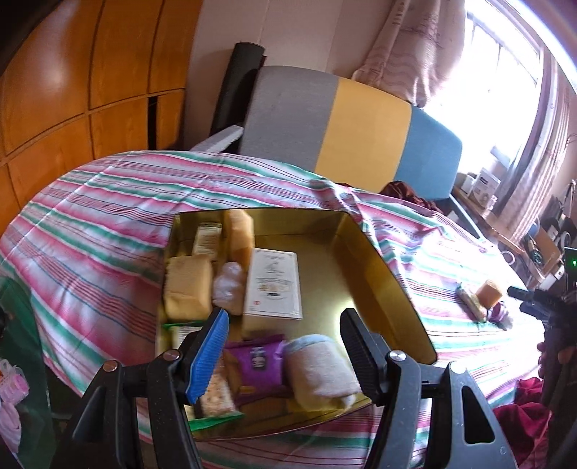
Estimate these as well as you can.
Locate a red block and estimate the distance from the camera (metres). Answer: I don't see a red block.
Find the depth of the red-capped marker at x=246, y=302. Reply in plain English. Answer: No red-capped marker in view, so I can't say.
Compute the norm of the vector from point x=176, y=345 to point x=273, y=311. Reply in plain English. Answer: Looks like 0.097m.
Point to a gold box. Answer: x=382, y=274
Estimate depth: the purple packet at x=258, y=364. Reply in plain English. Answer: The camera is 0.168m from the purple packet at x=258, y=364.
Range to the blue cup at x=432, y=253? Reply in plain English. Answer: There isn't a blue cup in this view.
striped cloth visible? Answer yes or no. Answer: Yes
